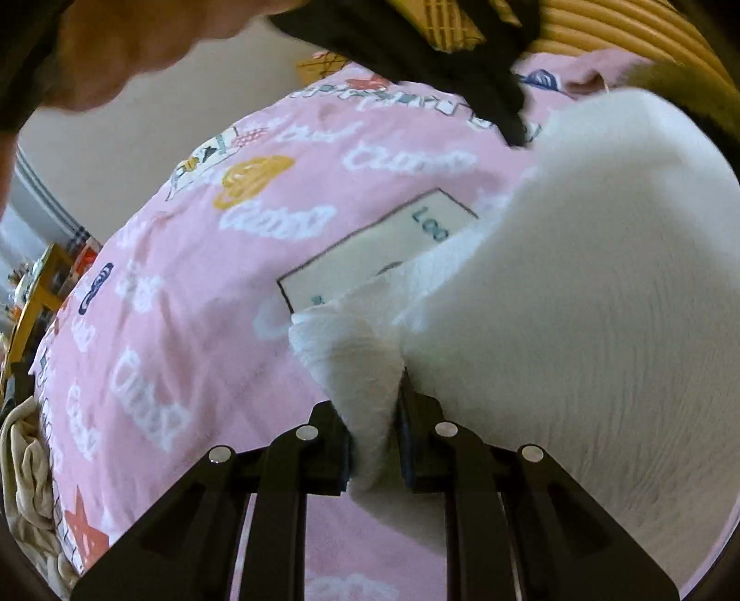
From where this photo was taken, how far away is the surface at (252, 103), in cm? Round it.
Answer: 101 cm.
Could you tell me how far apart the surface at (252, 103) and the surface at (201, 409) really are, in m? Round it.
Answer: 1.41 m.
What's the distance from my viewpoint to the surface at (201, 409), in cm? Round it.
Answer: 16 cm.
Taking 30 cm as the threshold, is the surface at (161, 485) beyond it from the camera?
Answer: No.
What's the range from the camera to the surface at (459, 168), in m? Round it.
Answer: 0.24 m.
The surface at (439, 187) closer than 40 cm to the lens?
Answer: Yes.
